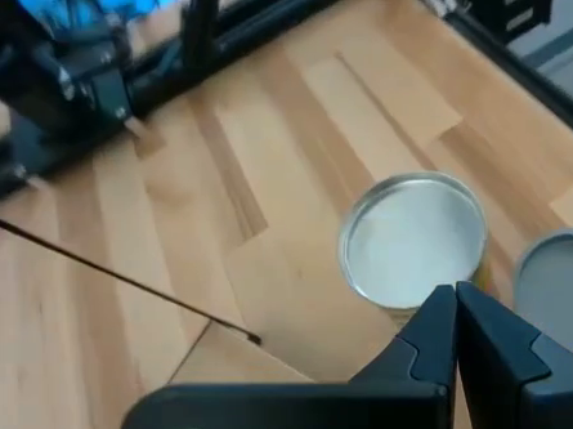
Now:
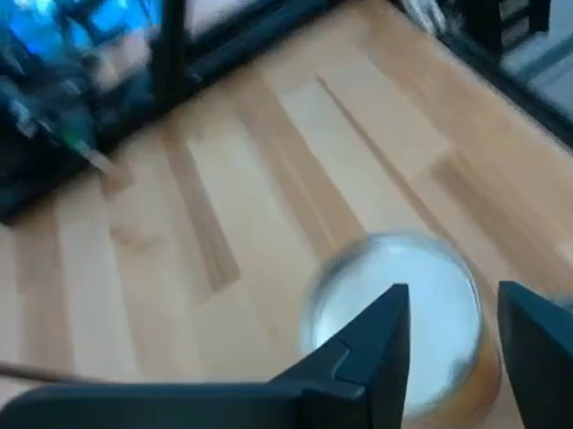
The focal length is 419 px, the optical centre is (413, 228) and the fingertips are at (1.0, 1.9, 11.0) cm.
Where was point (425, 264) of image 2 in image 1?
[440, 197]
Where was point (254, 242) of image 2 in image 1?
[279, 198]
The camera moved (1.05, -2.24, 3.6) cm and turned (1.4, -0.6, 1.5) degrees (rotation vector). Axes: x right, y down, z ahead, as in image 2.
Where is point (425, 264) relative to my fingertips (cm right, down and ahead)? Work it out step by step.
In image 1: (440, 197)
Lens distortion: small
Corrected for the turn = (440, 197) rotated by (-1.4, 0.6, -1.5) degrees = (444, 207)
Parallax in y = 207 - 264 = -57 px
Pixels from centre = 207 - 228 = -21 px
Depth = (focal length · move down - pixels from centre · move ahead) / parallax = (419 · (-2.24) - (-21) · 3.6) / (-57) = (-938.56 - (-75.6)) / (-57) = -862.96 / (-57) = 15.1 cm
Right of the camera = (x - centre x) · depth / focal length = (425 - 413) · 15.1 / 419 = 0.4 cm
Down from the camera = (y - centre y) · depth / focal length = (264 - 228) · 15.1 / 419 = 1.3 cm
From the fingertips = (right, down, depth) - fingertips = (0.4, 1.3, 15.1) - (1.0, 1.9, 11.0) = (-0.6, -0.6, 4.1) cm
Between the fingers? no
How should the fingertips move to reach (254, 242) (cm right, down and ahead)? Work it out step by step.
In image 1: (279, 198)
Lens distortion: small
Corrected for the turn = (279, 198) rotated by (-1.4, 0.6, -1.5) degrees = (283, 212)
Parallax in y = 212 - 242 = -30 px
Pixels from centre = 212 - 228 = -16 px
Depth = (focal length · move down - pixels from centre · move ahead) / parallax = (419 · (-2.24) - (-16) · 3.6) / (-30) = (-938.56 - (-57.6)) / (-30) = -880.96 / (-30) = 29.4 cm
Right of the camera = (x - centre x) · depth / focal length = (254 - 413) · 29.4 / 419 = -11.2 cm
Down from the camera = (y - centre y) · depth / focal length = (242 - 228) · 29.4 / 419 = 1.0 cm
From the fingertips = (right, down, depth) - fingertips = (-11.2, 1.0, 29.4) - (1.0, 1.9, 11.0) = (-12.2, -0.9, 18.4) cm
Between the fingers? no
